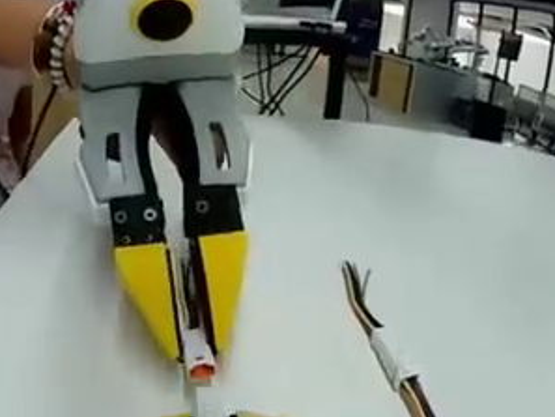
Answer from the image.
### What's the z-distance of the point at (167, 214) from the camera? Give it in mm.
282 millimeters.

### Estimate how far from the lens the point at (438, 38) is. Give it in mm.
5123 millimeters.

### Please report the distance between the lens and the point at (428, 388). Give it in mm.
167 millimeters.

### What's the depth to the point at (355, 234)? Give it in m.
0.291 meters.

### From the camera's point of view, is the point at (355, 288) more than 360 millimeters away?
No.

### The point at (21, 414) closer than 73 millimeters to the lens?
No.

